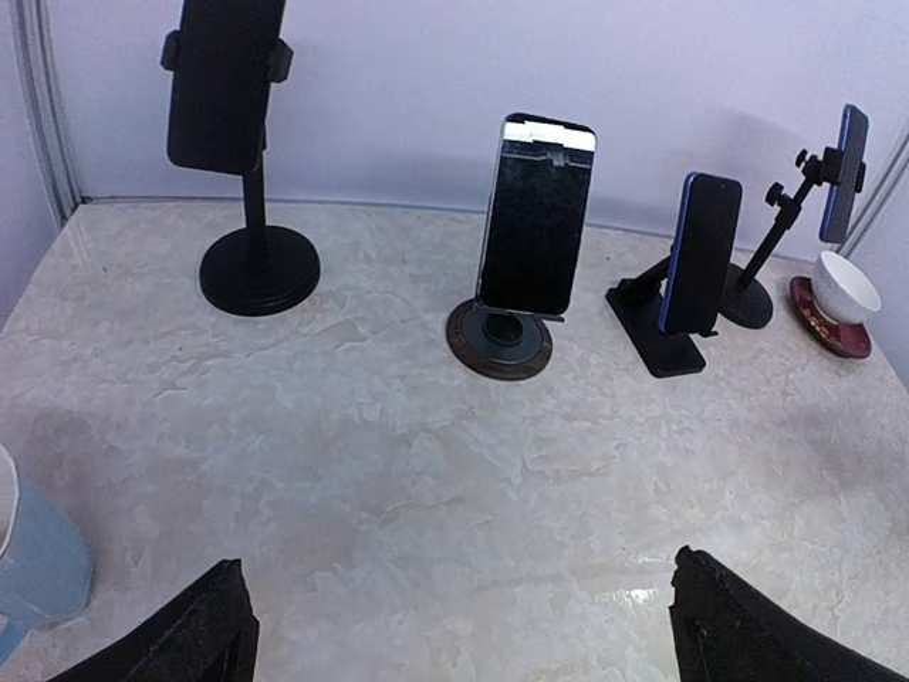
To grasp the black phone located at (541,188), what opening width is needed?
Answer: Probably around 70mm.
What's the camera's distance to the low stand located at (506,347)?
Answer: Looks like 419mm.
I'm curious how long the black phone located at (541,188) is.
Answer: About 144mm, I think.
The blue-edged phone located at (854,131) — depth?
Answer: Depth: 355mm.
